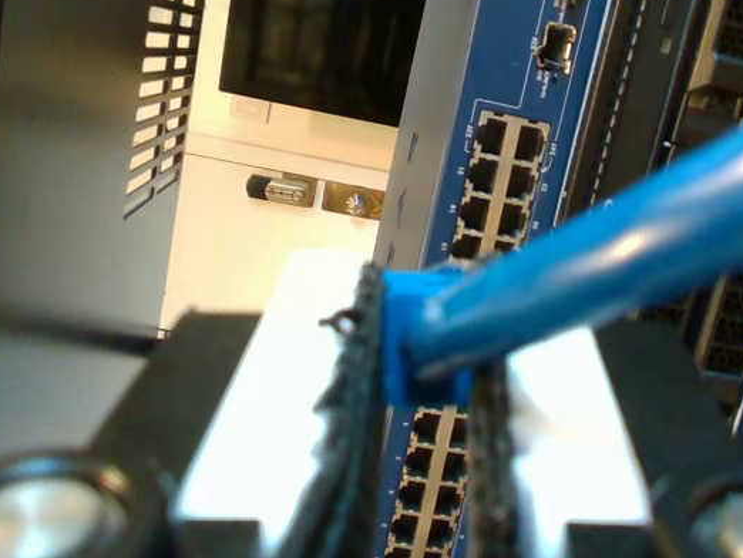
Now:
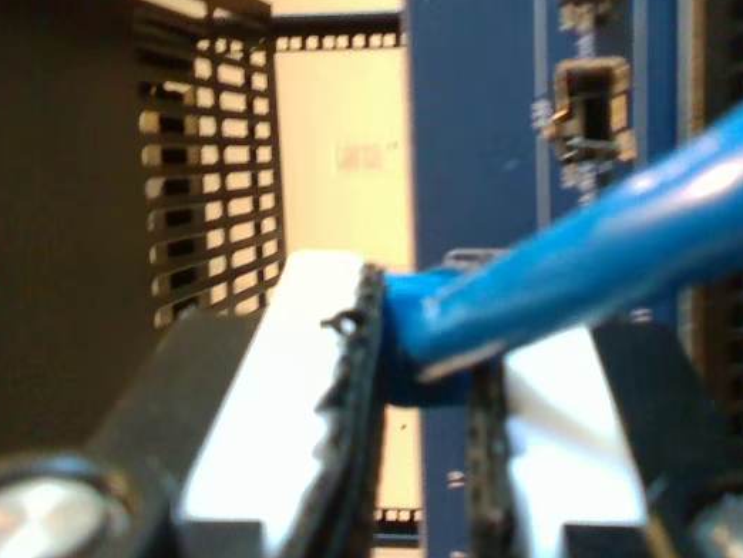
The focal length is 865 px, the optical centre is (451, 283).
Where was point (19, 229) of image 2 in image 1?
[102, 25]
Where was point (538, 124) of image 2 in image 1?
[532, 47]
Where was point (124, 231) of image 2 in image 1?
[136, 41]
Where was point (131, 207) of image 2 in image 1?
[140, 24]
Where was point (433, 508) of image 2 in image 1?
[440, 222]
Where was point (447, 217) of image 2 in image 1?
[480, 81]
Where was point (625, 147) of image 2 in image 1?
[567, 67]
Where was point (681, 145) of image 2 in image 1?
[591, 72]
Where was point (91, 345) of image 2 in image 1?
[111, 121]
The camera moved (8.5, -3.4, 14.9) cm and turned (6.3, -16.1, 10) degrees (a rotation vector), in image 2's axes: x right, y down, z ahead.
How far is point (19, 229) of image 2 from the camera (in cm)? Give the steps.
Match in image 1: (102, 25)
Lens distortion: small
Without the rotation = (102, 25) rotated by (-6.3, 16.1, -10) degrees = (339, 178)
Disparity in x = 339 − 19 = 320 px
Pixels from centre = 339 − 451 = -112 px
Depth = (focal length × move right − pixels from centre × move ahead) ÷ disparity = (865 × 8.5 − (-112) × 14.9) ÷ 320 = (7352.5 − (-1668.8)) ÷ 320 = 9021.3 ÷ 320 = 28.2 cm
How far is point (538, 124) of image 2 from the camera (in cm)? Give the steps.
Match in image 1: (532, 47)
Lens distortion: small
Without the rotation = (532, 47) rotated by (-6.3, 16.1, -10) degrees = (747, 103)
Disparity in x = 747 − 538 = 209 px
Pixels from centre = 747 − 451 = 296 px
Depth = (focal length × move right − pixels from centre × move ahead) ÷ disparity = (865 × 8.5 − 296 × 14.9) ÷ 209 = (7352.5 − 4410.4) ÷ 209 = 2942.1 ÷ 209 = 14.1 cm
